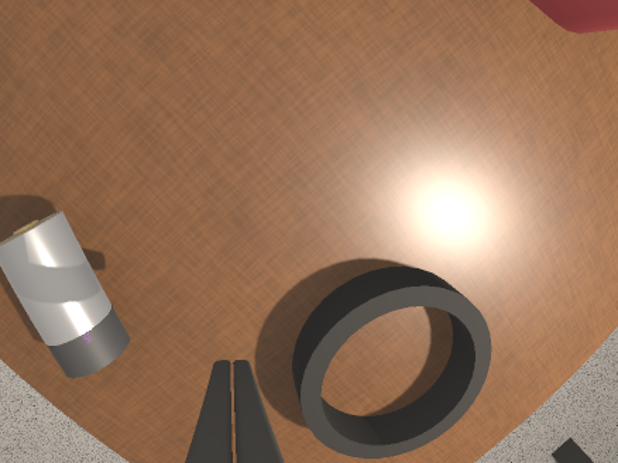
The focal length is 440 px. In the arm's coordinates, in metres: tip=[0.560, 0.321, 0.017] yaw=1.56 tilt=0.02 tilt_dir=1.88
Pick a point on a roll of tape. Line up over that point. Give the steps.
Roll of tape: at (421, 412)
Going straight down, the gripper lands at: (227, 286)
Gap right in the picture ~ 0.099 m
Gap up in the picture ~ -0.071 m
Picture right, in the arm's axes = (cos(yaw), sin(yaw)) = (cos(1.56), sin(1.56)) = (0.011, 1.000)
Picture up, in the arm's axes = (-sin(yaw), cos(yaw)) = (-1.000, 0.011)
Move = gap right * picture right + gap up * picture up = 0.099 * (0.011, 1.000) + (-0.071) * (-1.000, 0.011) = (0.072, 0.098) m
Goal = tip + move = (0.560, 0.321) + (0.072, 0.098) = (0.632, 0.419) m
Distance to move = sqrt(0.072**2 + 0.098**2) = 0.122 m
Already lined up (within 0.02 m)? 0.122 >= 0.02, so no
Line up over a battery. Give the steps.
Battery: at (62, 295)
Going straight down, the gripper lands at: (227, 286)
Gap right in the picture ~ -0.062 m
Gap up in the picture ~ 0.009 m (measured parallel to the ground, though from here the point appears below the landing spot)
Picture right, in the arm's axes = (cos(yaw), sin(yaw)) = (cos(1.56), sin(1.56)) = (0.011, 1.000)
Picture up, in the arm's axes = (-sin(yaw), cos(yaw)) = (-1.000, 0.011)
Move = gap right * picture right + gap up * picture up = -0.062 * (0.011, 1.000) + 0.009 * (-1.000, 0.011) = (-0.010, -0.062) m
Goal = tip + move = (0.560, 0.321) + (-0.010, -0.062) = (0.550, 0.259) m
Distance to move = sqrt((-0.010)**2 + (-0.062)**2) = 0.063 m
Already lined up (within 0.02 m)? 0.063 >= 0.02, so no
